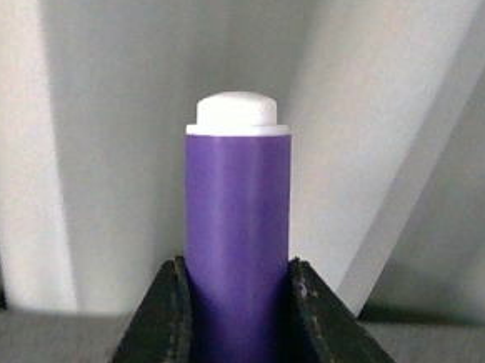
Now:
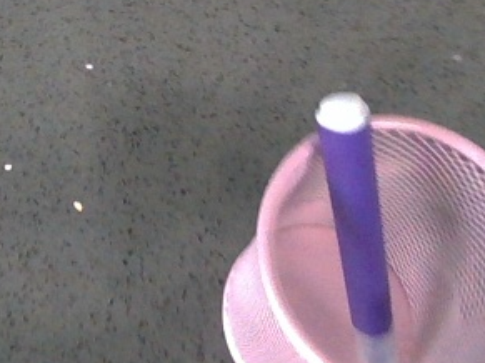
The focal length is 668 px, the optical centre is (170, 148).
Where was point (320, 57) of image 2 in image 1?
out of view
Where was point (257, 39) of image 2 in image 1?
out of view
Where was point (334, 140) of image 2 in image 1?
out of view
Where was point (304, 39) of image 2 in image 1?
out of view
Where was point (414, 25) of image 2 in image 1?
out of view
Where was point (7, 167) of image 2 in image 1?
out of view
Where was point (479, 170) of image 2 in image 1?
out of view
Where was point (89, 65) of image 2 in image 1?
out of view
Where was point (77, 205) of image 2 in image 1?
out of view
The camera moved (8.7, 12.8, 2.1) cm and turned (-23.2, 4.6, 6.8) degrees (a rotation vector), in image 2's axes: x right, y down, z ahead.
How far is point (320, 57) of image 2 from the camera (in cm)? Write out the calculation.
Match in image 1: out of view, so can't triangulate
Depth by eye: about 34.4 cm
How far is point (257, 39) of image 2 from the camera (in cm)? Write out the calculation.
Match in image 1: out of view, so can't triangulate
Depth by eye: about 34.6 cm
